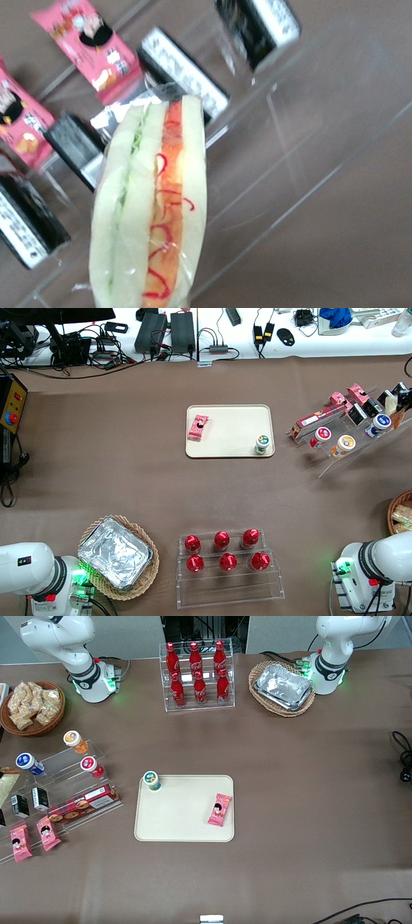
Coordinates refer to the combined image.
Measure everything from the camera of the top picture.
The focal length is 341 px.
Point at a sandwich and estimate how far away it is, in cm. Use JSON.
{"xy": [149, 215], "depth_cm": 12.9}
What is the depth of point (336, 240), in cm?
37.8
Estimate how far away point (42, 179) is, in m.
0.379
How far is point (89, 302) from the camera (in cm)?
38.6
